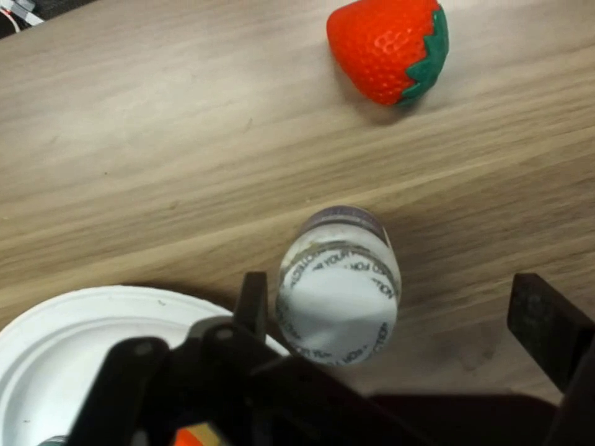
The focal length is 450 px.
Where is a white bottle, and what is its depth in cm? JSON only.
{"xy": [339, 287], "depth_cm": 14.5}
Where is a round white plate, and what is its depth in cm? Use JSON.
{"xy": [28, 381], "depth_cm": 25.2}
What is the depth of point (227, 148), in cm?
22.5
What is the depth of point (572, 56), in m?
0.200
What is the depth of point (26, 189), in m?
0.241
